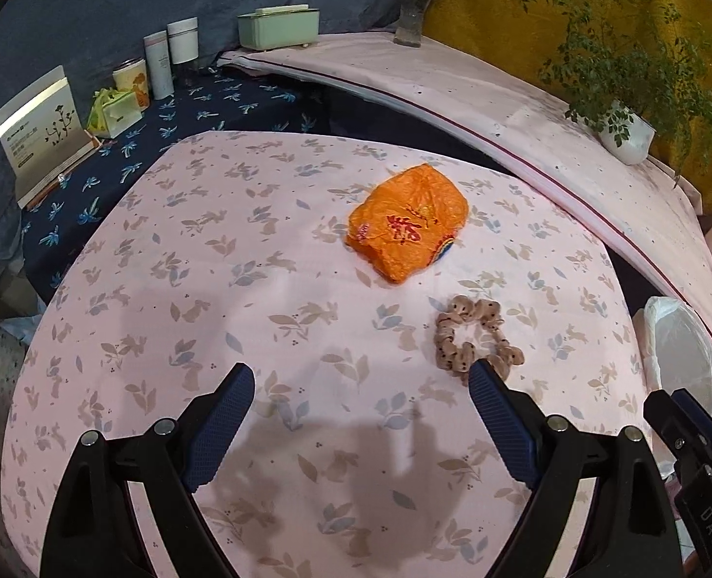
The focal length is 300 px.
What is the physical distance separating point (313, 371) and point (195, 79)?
33.91 inches

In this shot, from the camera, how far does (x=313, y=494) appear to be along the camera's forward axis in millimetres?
159

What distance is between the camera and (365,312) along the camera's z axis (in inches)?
9.27

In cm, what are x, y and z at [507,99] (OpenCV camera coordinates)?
(34.2, -42.6, 51.6)

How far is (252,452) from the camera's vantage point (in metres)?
0.169

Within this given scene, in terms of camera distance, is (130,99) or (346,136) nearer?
(130,99)

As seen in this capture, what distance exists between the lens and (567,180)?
332 mm

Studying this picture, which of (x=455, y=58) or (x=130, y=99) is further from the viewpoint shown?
(x=455, y=58)

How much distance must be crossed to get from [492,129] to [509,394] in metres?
0.423

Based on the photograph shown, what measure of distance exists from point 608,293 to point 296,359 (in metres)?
0.355

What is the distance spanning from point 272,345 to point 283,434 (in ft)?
0.216

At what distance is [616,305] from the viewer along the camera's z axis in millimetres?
260

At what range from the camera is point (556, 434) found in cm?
6.3

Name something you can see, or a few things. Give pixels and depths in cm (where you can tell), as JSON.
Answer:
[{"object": "orange crinkled wrapper", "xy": [410, 222], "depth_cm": 25.8}, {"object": "beige dotted scrunchie", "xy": [476, 341]}, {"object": "pink floral table", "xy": [213, 305], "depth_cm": 22.7}, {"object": "card", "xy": [42, 129]}, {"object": "white liner", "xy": [681, 348]}]

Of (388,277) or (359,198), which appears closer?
(388,277)

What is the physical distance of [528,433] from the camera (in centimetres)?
6.7

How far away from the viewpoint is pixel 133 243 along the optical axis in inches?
10.24

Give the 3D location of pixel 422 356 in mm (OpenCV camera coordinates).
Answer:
(50, 51, 218)
